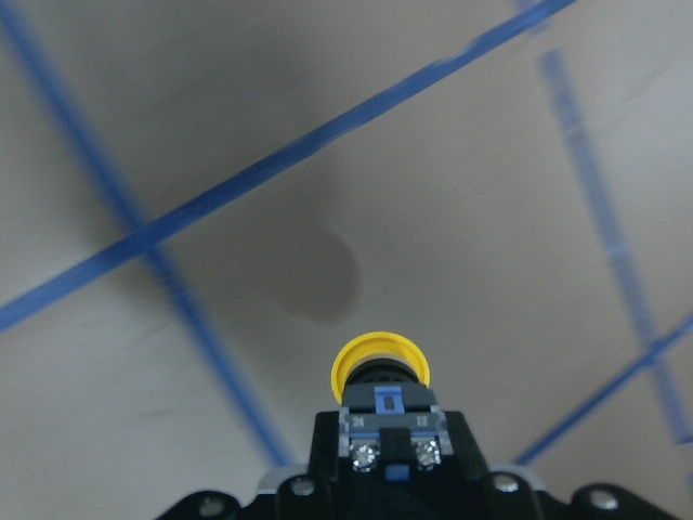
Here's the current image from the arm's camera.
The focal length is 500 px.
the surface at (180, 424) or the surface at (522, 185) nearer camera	surface at (180, 424)
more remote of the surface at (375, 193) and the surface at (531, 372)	surface at (531, 372)
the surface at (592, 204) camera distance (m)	0.336
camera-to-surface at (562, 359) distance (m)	0.347
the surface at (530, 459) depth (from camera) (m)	0.355
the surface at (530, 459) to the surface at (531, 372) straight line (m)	0.067
